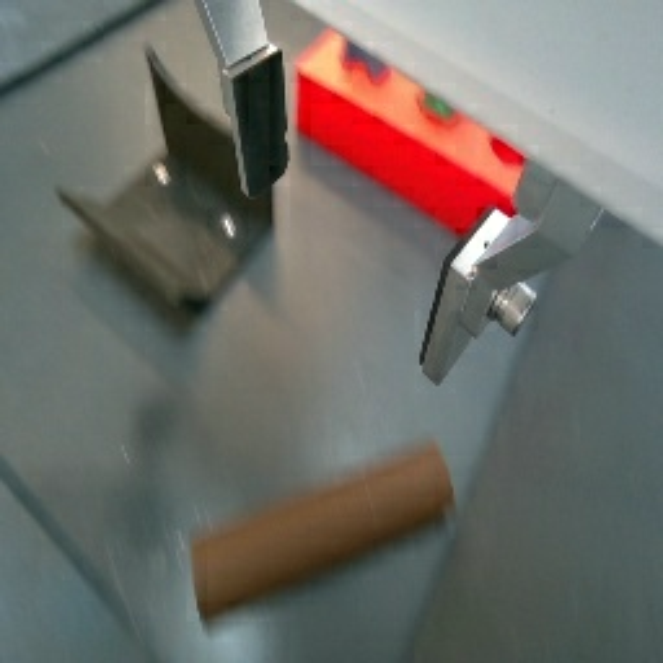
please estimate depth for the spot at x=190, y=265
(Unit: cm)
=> I'd say 31.2 centimetres.
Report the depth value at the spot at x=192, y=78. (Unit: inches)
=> 16.8 inches or so.
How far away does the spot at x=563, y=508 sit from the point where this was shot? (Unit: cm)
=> Roughly 21.0 centimetres from the viewpoint.
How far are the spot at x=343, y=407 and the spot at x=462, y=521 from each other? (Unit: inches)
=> approx 3.6 inches
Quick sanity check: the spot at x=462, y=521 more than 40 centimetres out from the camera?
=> no
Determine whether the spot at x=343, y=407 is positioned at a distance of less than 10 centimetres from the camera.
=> no
